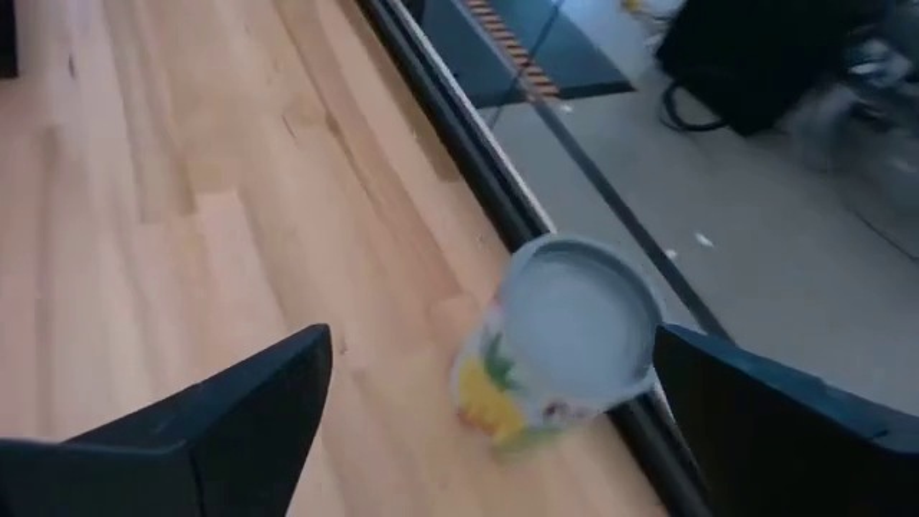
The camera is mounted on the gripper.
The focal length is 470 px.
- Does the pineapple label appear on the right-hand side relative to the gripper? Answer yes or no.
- yes
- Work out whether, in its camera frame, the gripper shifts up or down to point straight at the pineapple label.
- down
